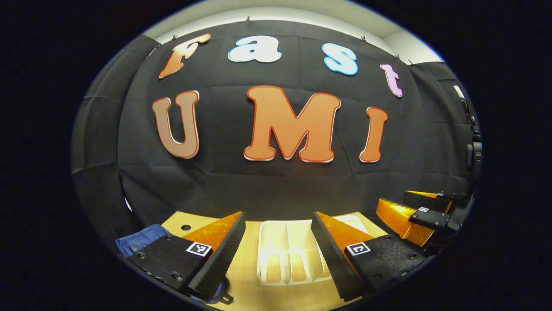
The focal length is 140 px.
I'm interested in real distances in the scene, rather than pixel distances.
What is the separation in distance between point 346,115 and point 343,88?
13.8cm

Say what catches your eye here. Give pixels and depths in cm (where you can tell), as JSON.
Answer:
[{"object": "blue schoolbag", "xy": [140, 239]}, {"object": "wooden table", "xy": [241, 276]}, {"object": "black cloth wall", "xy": [276, 181], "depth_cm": 57.5}, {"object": "white bookshelf", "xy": [276, 246], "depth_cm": 41.9}]

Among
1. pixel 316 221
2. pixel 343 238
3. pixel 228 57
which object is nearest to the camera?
pixel 343 238

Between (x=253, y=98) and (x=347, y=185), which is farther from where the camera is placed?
(x=347, y=185)

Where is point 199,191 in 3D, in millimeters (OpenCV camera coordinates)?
(-376, 188, 587)

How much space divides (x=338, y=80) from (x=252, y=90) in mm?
365

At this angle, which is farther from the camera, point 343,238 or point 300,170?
point 300,170

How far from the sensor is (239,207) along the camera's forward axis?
617 millimetres

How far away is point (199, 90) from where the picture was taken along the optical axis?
43.9cm

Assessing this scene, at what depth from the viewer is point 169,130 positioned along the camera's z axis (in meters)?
0.463

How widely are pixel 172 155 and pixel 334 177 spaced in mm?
766

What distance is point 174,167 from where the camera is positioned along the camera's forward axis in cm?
53.9

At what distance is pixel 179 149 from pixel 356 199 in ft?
2.988

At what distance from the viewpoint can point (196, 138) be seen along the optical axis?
1.498 ft

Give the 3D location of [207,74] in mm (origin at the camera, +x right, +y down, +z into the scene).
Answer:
(-285, -399, 427)

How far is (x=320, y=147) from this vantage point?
1.710ft

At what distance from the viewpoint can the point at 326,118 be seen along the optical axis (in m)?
0.490

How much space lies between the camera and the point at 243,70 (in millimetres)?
435
